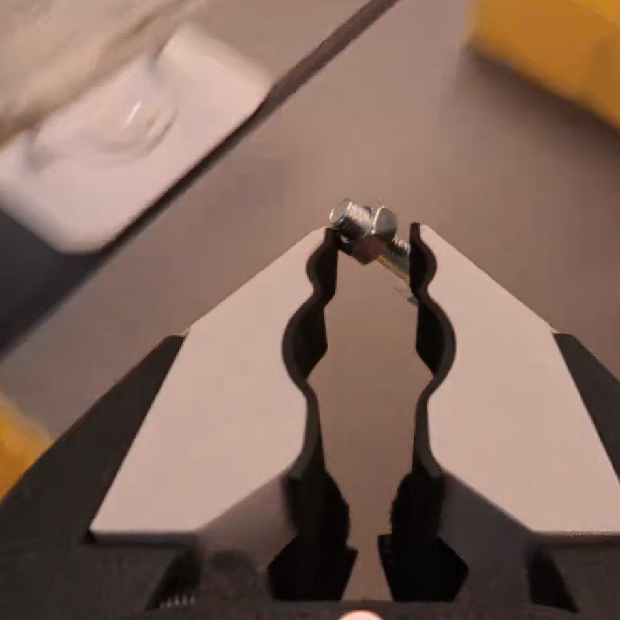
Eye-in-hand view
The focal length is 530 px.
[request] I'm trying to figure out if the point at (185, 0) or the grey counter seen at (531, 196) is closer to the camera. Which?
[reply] The point at (185, 0), I think.
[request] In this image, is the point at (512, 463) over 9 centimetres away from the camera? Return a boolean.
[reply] False
